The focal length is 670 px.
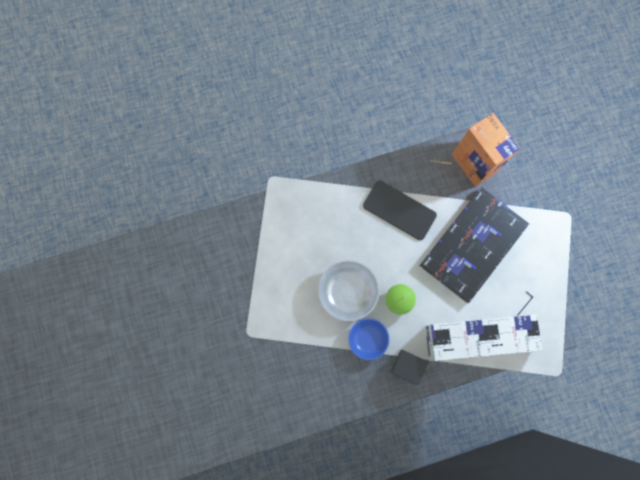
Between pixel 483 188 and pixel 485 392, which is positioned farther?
pixel 485 392

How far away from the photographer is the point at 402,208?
146.3 cm

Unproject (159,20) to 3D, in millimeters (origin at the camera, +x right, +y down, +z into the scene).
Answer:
(-531, -726, 2204)

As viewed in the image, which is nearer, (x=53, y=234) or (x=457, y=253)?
(x=457, y=253)

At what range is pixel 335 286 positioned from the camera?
1435 millimetres

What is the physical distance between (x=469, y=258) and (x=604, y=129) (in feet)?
3.327

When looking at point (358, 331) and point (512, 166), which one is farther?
point (512, 166)

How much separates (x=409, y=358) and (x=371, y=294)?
156 mm

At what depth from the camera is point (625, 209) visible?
210.0cm

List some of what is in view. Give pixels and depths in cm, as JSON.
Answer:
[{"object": "box", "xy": [484, 149], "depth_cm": 132.0}, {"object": "block", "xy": [409, 367], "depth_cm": 136.7}]

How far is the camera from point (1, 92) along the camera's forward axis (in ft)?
7.071

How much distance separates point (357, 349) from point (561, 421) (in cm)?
91.6

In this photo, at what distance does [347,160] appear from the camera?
6.964 feet

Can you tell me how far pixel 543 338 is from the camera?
1422mm

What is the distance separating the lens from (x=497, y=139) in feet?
4.344

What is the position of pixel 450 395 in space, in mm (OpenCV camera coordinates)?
(391, 466, 1995)

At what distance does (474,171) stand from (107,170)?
1.215 metres

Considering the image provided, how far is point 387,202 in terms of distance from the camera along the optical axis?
146.5 centimetres
